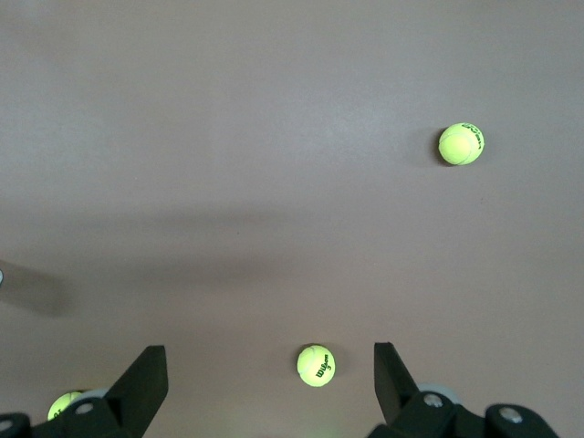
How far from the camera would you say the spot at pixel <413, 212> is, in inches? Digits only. 24.3
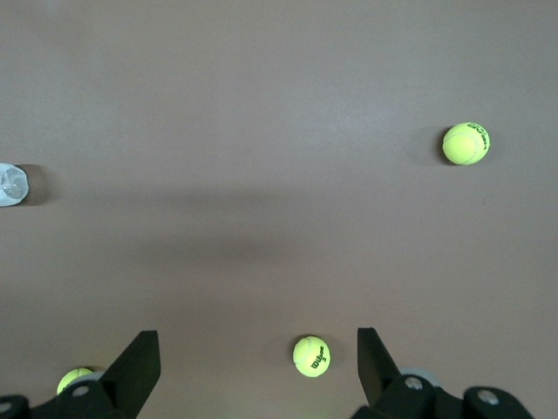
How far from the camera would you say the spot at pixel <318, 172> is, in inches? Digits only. 23.2
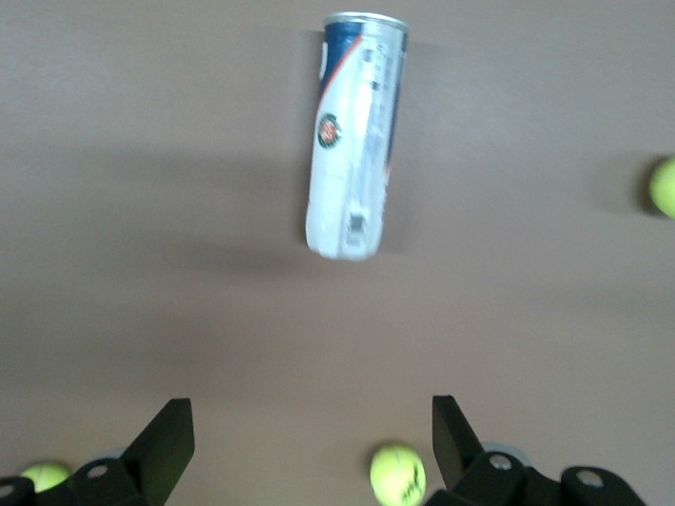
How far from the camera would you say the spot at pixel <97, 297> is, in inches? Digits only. 18.9
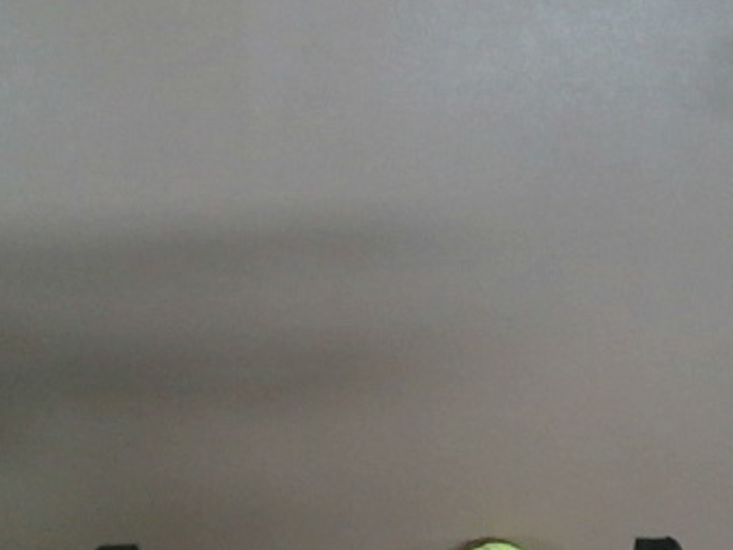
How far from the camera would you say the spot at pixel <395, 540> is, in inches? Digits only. 26.4
